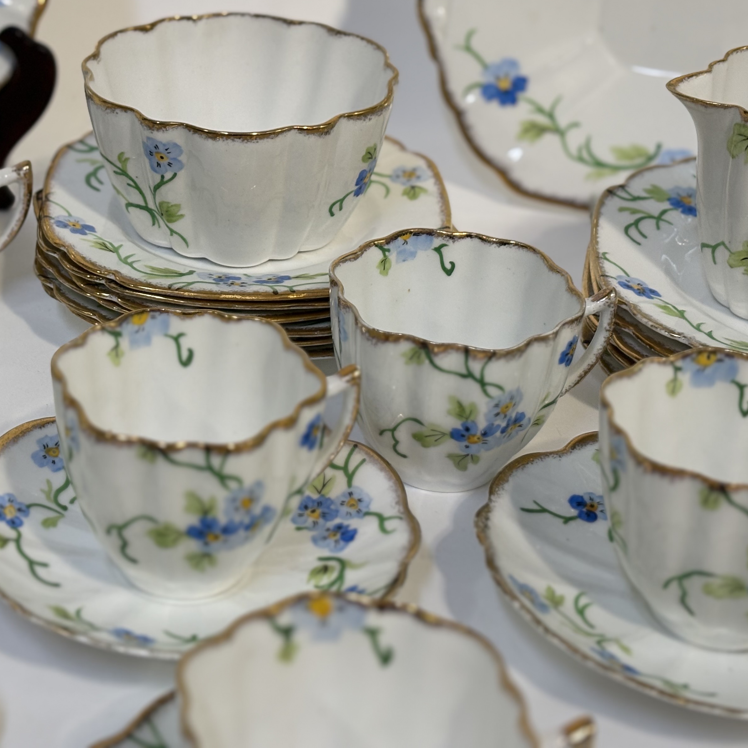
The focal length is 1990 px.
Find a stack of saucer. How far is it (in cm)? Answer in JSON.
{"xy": [178, 282], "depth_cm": 70.0}
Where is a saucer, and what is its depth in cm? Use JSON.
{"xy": [133, 615], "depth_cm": 58.5}
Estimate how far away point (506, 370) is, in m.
0.617
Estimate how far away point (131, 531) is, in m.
0.573
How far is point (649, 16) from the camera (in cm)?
83.8
